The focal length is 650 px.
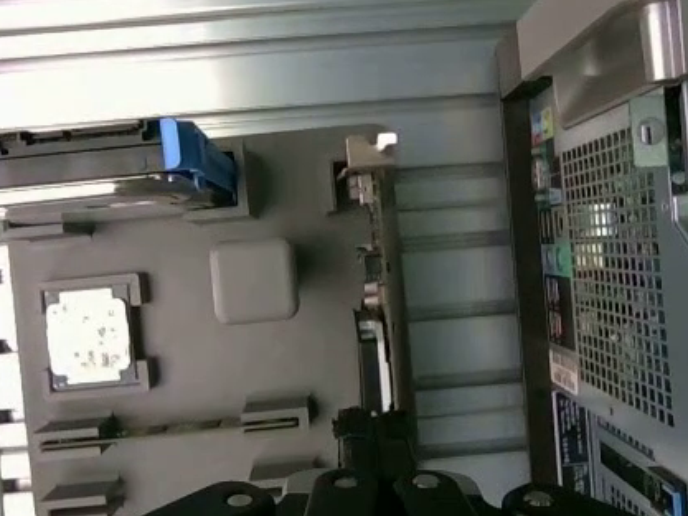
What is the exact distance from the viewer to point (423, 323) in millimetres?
377

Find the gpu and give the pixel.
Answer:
(376,314)

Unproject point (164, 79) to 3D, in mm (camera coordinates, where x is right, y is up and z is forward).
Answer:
(-103, 102, 367)

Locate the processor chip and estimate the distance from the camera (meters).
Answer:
(89, 333), 0.347 meters

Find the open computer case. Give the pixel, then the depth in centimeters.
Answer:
(621, 248), 26.2 centimeters

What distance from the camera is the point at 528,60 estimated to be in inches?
12.07

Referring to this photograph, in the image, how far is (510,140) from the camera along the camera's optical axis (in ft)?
1.163

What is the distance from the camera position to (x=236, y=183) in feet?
1.079

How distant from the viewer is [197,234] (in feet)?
1.191

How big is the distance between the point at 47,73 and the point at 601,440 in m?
0.369

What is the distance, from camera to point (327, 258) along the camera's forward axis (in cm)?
36.8

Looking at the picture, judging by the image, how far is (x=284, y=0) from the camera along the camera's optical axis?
36.8 centimetres

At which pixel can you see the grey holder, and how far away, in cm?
(289, 381), 36.9 cm

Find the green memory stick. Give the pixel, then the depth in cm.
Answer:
[165, 431], 34.8 cm

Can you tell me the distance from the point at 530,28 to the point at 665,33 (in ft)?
0.319

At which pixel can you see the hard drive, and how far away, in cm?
[76, 173], 21.4 cm

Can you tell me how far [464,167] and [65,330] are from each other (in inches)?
9.42

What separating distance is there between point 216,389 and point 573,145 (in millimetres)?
228

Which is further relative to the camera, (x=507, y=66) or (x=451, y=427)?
(x=451, y=427)

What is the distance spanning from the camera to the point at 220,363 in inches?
14.43

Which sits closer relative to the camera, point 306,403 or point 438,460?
point 306,403

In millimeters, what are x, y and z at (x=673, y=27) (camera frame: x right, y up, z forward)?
(107, 75, 208)

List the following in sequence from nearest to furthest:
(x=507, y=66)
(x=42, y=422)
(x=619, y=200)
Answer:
(x=619, y=200), (x=507, y=66), (x=42, y=422)
